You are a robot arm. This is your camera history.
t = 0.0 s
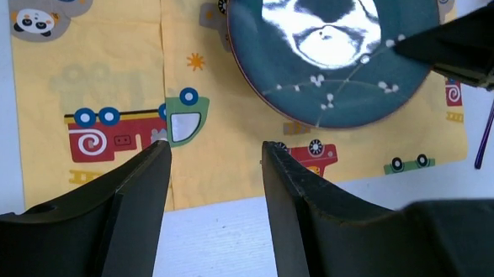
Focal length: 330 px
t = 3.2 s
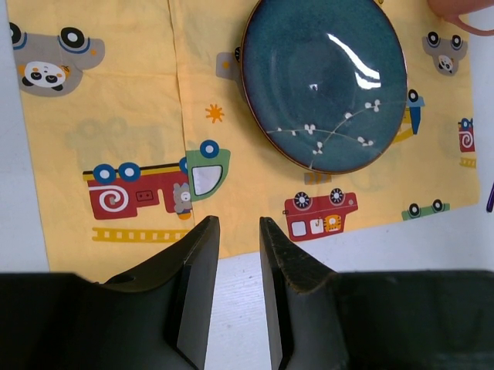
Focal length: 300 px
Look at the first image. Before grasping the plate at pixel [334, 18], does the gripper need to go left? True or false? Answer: False.
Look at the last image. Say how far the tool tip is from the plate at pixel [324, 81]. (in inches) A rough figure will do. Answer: 10 in.
